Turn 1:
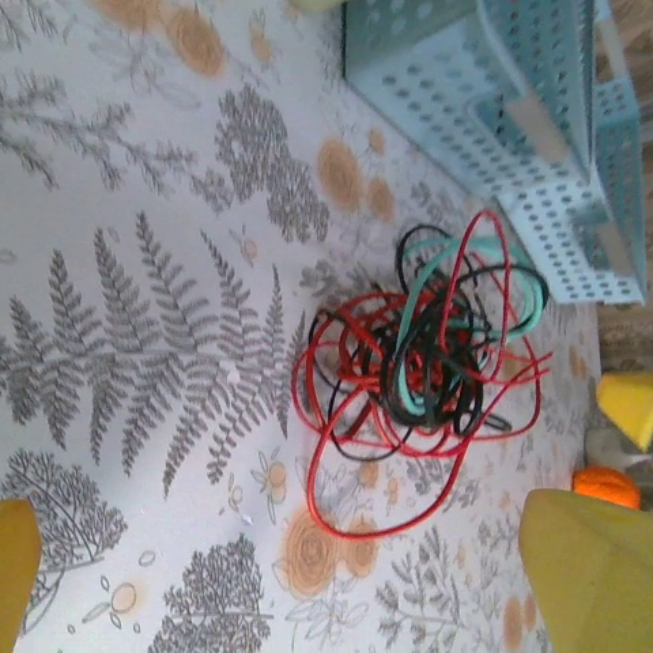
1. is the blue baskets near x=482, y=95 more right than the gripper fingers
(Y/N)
Y.
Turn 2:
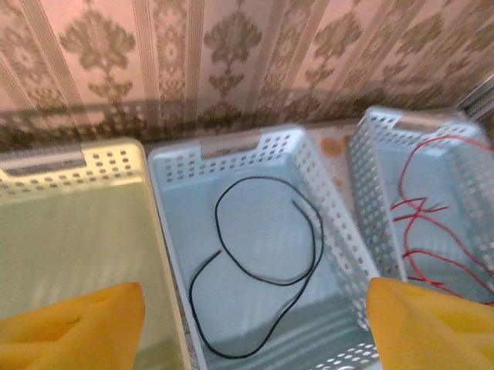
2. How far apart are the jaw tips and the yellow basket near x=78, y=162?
About 12.6 in.
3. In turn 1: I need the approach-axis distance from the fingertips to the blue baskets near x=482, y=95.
About 10.1 in.
